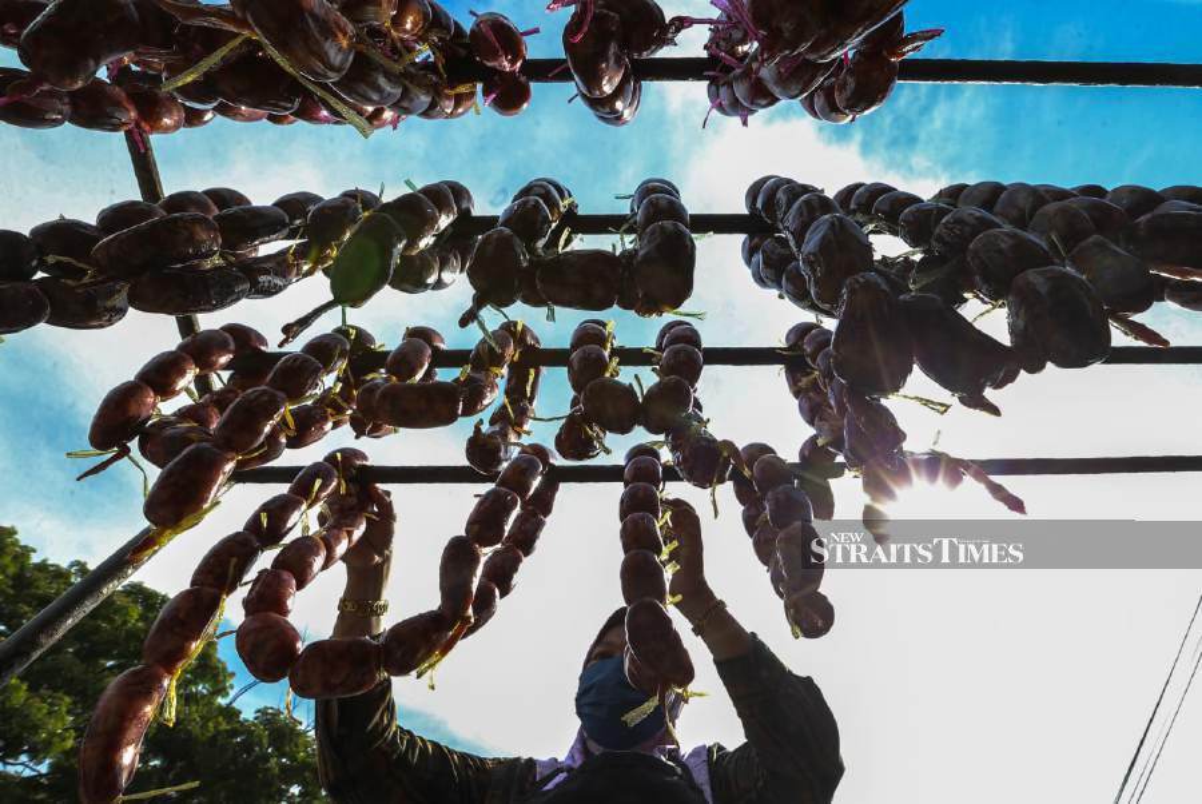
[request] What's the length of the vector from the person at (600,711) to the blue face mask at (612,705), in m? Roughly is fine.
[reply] ~0.02 meters
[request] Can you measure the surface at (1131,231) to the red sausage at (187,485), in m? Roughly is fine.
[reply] ~0.93 meters
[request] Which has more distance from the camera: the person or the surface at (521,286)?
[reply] the person
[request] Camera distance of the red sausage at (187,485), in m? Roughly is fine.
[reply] ~0.83 meters
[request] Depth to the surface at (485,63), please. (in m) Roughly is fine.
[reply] ~0.87 meters
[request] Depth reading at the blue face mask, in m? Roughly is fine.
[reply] ~1.15 meters
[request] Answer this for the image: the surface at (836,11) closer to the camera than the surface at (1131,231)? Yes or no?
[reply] yes
